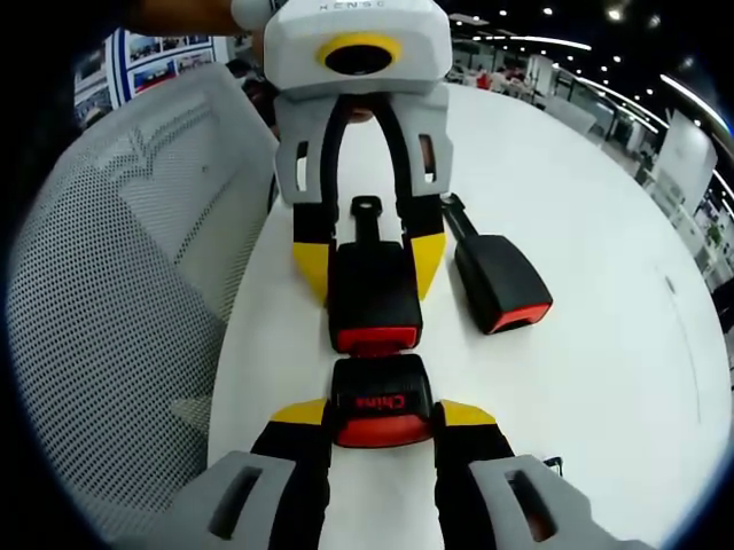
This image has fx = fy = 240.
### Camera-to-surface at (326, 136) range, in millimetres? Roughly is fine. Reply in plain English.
The surface at (326, 136) has a depth from the camera of 114 mm.

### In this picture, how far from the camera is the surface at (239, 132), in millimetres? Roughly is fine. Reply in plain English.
The distance from the camera to the surface at (239, 132) is 216 mm.

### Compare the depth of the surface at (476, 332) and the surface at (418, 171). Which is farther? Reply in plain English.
From the camera's viewpoint, the farther of the surface at (476, 332) and the surface at (418, 171) is the surface at (476, 332).

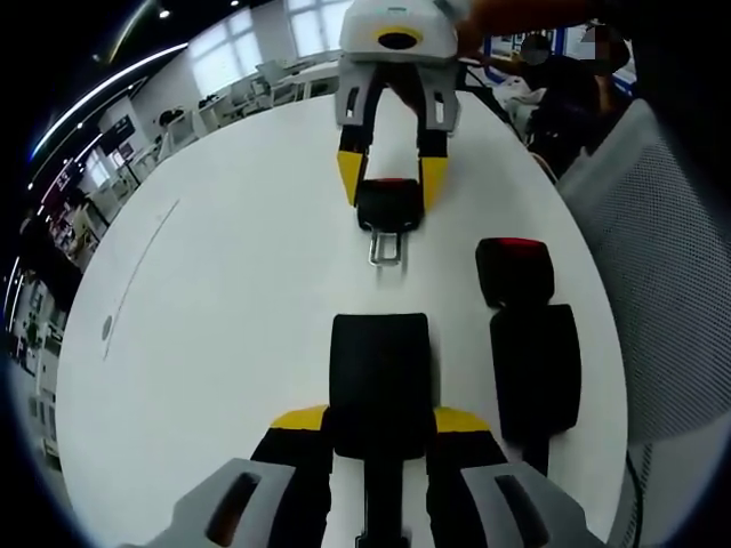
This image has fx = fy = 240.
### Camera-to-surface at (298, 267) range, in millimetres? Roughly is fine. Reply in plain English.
The surface at (298, 267) has a depth from the camera of 190 mm.

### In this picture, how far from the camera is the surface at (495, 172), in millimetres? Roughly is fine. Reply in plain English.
The distance from the camera to the surface at (495, 172) is 233 mm.

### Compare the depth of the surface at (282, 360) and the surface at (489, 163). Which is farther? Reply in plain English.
From the camera's viewpoint, the farther of the surface at (282, 360) and the surface at (489, 163) is the surface at (489, 163).

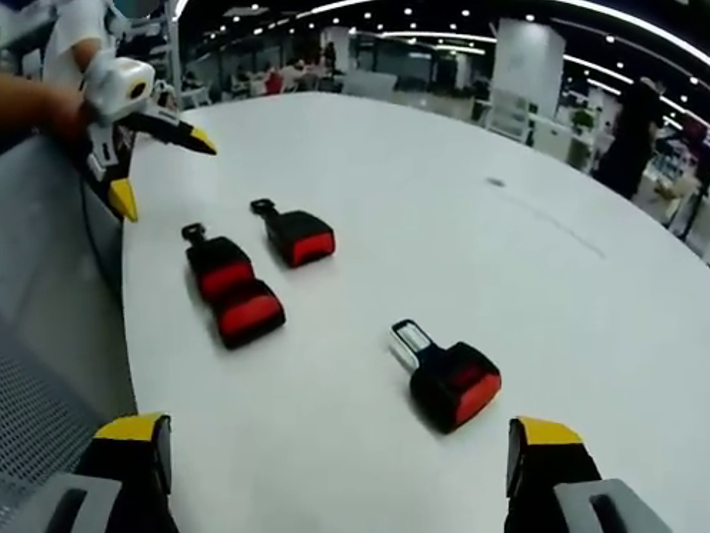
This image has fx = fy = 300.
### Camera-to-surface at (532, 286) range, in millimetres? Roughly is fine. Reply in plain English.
The surface at (532, 286) has a depth from the camera of 315 mm.

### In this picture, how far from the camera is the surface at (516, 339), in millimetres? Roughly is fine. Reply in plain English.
The distance from the camera to the surface at (516, 339) is 251 mm.

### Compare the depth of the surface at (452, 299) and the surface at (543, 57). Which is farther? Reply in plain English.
From the camera's viewpoint, the farther of the surface at (452, 299) and the surface at (543, 57) is the surface at (543, 57).

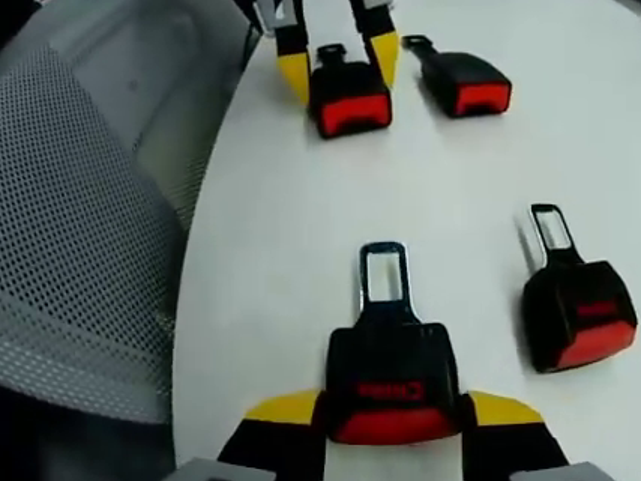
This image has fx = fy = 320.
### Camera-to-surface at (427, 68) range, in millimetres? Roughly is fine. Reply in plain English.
The surface at (427, 68) has a depth from the camera of 225 mm.

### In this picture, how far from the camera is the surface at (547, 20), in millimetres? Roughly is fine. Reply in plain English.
The distance from the camera to the surface at (547, 20) is 341 mm.

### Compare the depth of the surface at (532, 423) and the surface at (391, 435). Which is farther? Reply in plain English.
From the camera's viewpoint, the farther of the surface at (532, 423) and the surface at (391, 435) is the surface at (391, 435).

